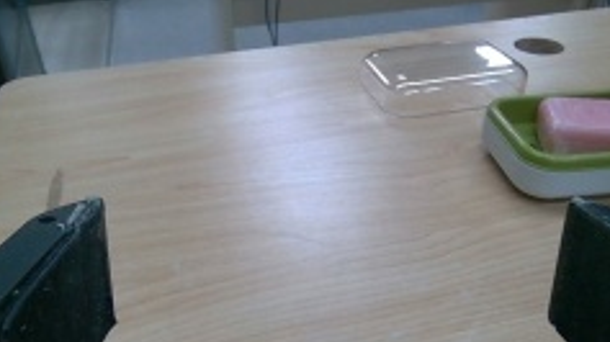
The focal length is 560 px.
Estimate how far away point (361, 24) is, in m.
1.61
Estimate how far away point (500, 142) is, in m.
0.38
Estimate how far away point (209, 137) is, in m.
0.46
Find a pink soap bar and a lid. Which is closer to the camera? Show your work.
Pink soap bar: at (582, 124), depth ≈ 36.2 cm
Lid: at (433, 78), depth ≈ 47.4 cm
Comparison: 36.2 < 47.4
Closer to the camera: pink soap bar
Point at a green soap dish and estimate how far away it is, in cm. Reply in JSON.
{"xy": [549, 176], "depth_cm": 34.3}
